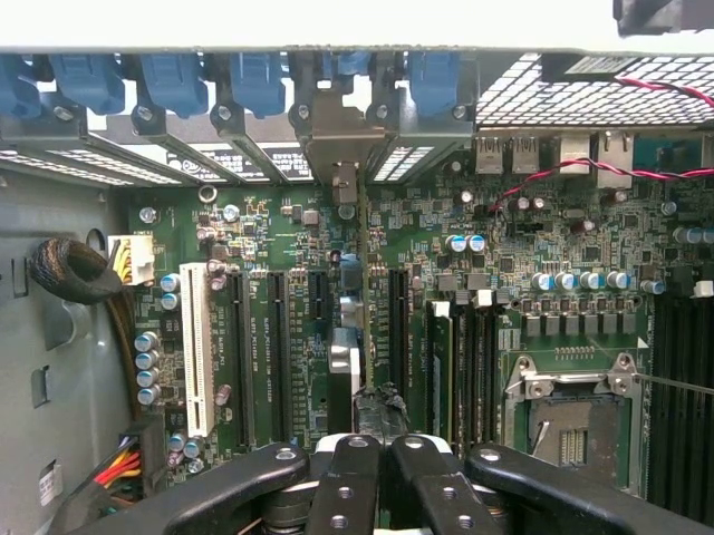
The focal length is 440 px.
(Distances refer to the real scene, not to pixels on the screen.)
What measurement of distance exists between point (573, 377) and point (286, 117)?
0.667 feet

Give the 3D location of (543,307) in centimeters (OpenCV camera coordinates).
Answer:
(10.1, 1.8, 23.4)

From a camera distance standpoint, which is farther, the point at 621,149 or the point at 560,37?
the point at 621,149

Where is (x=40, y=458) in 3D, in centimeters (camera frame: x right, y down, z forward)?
(-12.2, 7.2, 16.7)

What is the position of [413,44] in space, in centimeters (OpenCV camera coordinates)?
(1.0, -4.0, 7.5)

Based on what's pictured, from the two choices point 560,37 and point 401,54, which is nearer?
point 560,37

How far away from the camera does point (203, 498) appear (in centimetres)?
7.8

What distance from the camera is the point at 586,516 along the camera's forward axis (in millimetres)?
76

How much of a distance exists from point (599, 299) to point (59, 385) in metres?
0.262

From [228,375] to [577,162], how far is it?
196mm

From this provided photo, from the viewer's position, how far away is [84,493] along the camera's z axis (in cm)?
17.8

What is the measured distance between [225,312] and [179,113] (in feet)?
0.445

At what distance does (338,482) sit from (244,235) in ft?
0.532

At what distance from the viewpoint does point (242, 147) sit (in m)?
0.138

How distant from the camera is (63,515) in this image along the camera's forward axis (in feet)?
0.561

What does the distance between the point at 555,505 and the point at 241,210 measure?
0.189 meters

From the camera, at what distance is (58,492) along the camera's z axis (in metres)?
0.177

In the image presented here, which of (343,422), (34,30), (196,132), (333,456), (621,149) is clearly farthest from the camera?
(621,149)

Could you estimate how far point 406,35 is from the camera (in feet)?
0.245

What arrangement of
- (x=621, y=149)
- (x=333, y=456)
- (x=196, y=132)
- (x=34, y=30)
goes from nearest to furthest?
(x=34, y=30)
(x=333, y=456)
(x=196, y=132)
(x=621, y=149)

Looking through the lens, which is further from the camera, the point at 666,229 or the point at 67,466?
the point at 666,229

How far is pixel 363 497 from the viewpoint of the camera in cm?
7.9

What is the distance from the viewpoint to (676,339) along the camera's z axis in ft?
0.780
